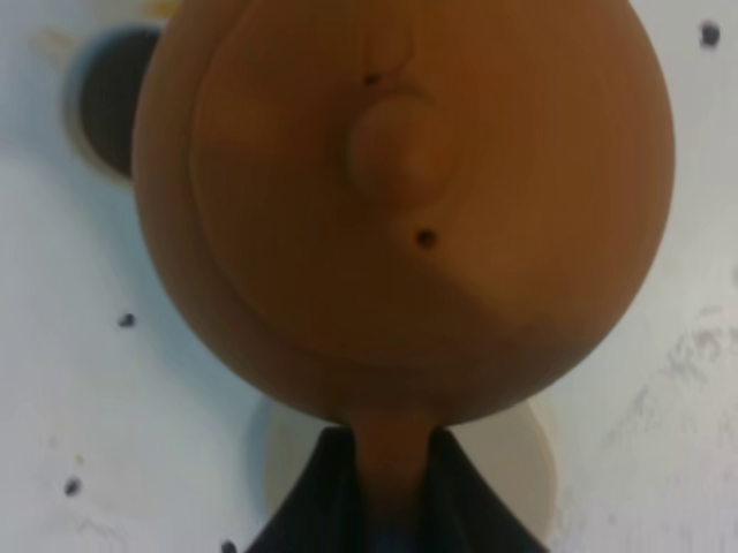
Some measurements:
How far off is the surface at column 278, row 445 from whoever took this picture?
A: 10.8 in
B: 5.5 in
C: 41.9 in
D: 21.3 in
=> A
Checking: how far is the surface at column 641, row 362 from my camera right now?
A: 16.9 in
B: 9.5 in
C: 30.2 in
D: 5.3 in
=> B
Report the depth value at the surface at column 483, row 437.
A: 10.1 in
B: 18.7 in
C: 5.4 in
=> A
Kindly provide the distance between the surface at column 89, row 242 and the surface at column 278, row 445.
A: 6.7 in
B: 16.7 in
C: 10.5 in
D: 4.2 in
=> D
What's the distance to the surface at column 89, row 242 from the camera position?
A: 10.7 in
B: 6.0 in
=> A
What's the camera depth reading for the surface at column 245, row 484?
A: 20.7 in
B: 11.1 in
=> B
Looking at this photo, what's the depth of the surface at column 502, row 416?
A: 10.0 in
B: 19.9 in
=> A
